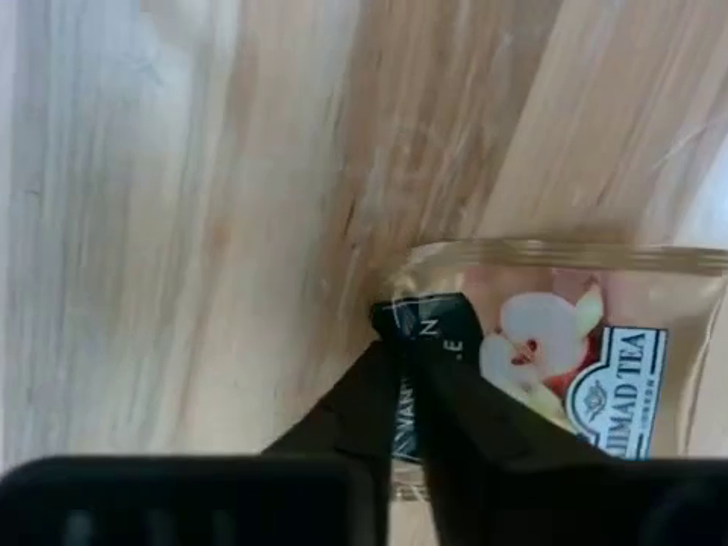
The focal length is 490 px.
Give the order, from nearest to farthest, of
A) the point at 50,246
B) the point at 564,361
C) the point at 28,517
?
the point at 28,517 < the point at 50,246 < the point at 564,361

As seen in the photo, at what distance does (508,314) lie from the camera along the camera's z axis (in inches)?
3.76

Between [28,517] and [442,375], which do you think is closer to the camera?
[28,517]

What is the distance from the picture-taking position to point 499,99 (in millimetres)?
82

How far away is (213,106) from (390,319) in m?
0.05

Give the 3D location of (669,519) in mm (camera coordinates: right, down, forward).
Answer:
(23, 18, 36)

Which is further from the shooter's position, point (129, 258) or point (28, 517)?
point (129, 258)

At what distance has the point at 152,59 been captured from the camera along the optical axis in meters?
0.07

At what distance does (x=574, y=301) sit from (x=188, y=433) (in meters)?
0.08

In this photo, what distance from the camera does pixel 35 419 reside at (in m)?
0.09

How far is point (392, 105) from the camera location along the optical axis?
0.08m

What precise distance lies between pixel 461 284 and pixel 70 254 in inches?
2.64

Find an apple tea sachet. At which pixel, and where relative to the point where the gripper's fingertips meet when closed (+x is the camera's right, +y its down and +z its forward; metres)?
[563, 357], offset (0.030, -0.003, -0.012)

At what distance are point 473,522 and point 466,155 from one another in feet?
0.19

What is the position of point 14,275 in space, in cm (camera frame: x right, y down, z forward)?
(-5.5, 0.0, 7.7)

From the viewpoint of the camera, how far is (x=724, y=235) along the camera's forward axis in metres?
0.10

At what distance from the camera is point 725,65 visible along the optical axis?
0.09m

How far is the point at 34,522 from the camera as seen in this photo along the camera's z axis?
0.04 meters
